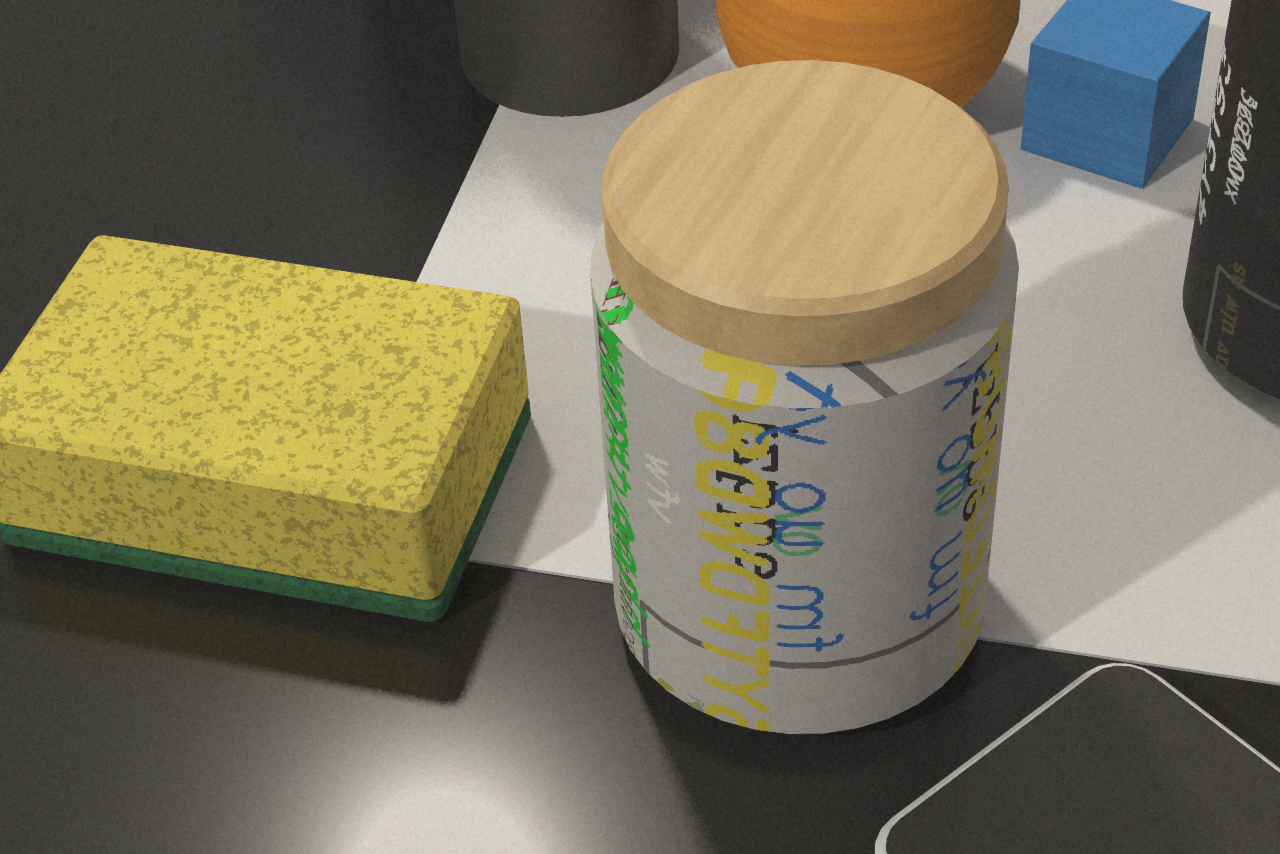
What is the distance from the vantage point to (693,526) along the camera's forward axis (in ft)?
1.341

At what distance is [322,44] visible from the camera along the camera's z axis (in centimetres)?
62.8

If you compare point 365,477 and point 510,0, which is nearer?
point 365,477

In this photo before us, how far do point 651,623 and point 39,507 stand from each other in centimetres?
13.8

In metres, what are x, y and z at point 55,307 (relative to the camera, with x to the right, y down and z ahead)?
(-0.128, -0.026, 0.495)

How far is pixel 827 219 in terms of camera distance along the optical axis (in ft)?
1.256

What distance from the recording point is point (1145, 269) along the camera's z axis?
54.4 cm

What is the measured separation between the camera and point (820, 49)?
54.3 cm

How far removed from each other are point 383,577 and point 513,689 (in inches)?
1.40

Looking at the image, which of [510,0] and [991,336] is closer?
[991,336]

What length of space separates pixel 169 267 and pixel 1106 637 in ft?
0.720

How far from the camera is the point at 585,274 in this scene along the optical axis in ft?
1.809

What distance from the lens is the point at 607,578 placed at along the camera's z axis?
0.480 meters

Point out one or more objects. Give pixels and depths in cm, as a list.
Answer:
- sponge (262,424): 46.6 cm

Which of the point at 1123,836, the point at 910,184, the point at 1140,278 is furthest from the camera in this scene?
the point at 1140,278

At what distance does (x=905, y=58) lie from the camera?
1.776ft

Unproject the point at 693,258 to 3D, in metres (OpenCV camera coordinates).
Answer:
(0.009, -0.028, 0.377)

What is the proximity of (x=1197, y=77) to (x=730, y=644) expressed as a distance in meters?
0.233
